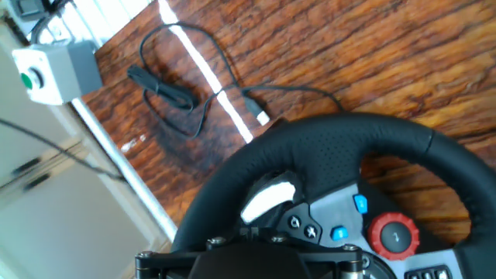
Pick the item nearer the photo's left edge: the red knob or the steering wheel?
the steering wheel
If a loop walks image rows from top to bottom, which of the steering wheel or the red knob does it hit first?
the steering wheel
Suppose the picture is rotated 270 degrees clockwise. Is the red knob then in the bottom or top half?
top
